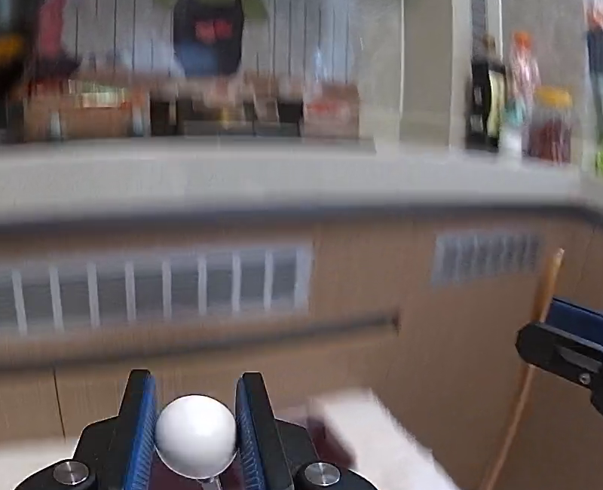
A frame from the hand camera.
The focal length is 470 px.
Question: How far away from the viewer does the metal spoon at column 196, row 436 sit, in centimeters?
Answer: About 9.9 cm

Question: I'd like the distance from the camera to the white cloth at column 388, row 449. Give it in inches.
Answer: About 19.5 in

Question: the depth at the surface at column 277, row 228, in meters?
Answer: About 0.493 m

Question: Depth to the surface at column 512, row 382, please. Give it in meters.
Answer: About 0.844 m

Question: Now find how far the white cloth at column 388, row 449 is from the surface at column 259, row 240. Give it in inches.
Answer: About 11.1 in

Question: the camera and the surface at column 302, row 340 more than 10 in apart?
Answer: Yep

